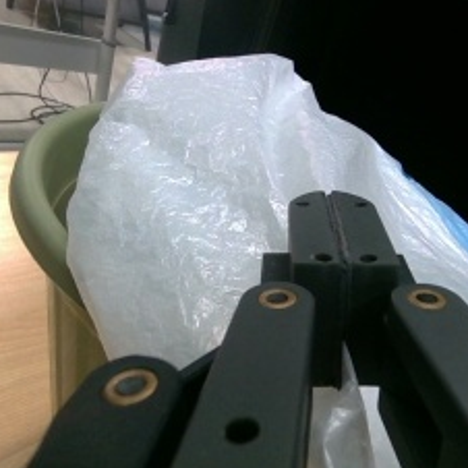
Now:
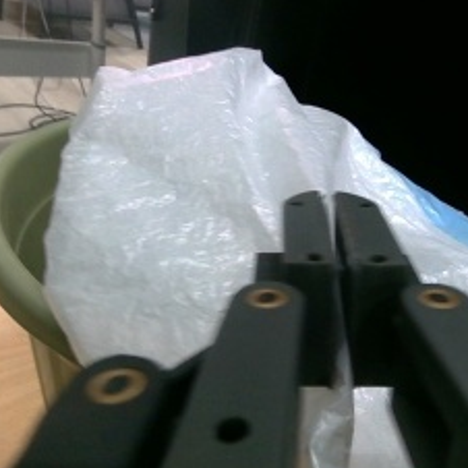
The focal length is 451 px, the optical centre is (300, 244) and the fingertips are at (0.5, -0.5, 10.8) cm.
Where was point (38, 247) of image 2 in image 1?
[63, 215]
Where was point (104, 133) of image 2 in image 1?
[131, 115]
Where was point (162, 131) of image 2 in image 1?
[188, 118]
